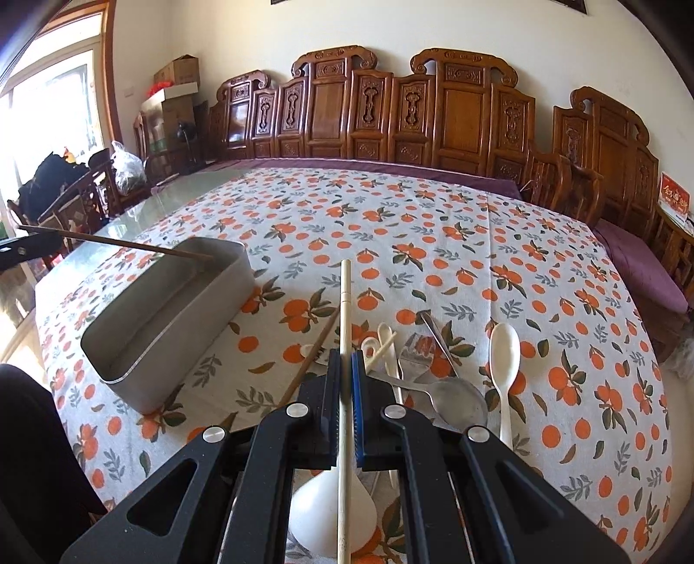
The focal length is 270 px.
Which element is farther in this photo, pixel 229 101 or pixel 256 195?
pixel 229 101

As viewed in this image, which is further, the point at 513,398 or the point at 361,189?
the point at 361,189

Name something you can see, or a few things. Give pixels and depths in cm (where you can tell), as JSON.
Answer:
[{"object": "metal spoon", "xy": [459, 395], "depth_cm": 18.3}, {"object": "tray", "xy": [173, 303], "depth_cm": 29.3}, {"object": "pale chopstick", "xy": [345, 295], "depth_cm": 14.5}, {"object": "fork", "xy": [414, 351], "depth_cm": 23.1}, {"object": "large white spoon", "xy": [316, 499]}]

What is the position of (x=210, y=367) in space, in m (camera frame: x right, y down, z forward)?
(-0.127, 0.070, 0.223)

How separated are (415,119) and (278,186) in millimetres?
887

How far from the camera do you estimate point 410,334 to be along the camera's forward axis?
0.247m

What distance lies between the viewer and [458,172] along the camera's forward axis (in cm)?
105.2

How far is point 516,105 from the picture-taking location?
0.806 metres

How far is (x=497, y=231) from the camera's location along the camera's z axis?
40.3 cm

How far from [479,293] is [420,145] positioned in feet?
3.633

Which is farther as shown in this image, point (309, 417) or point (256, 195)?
point (256, 195)

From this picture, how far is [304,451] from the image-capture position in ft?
0.216

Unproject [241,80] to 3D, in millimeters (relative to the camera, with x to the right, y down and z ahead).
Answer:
(-713, -1462, 1302)

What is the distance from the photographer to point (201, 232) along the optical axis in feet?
1.475

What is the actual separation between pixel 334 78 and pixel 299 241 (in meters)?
1.307

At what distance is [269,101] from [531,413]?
1864mm

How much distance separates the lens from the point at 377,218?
440 mm

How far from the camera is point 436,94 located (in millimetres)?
960
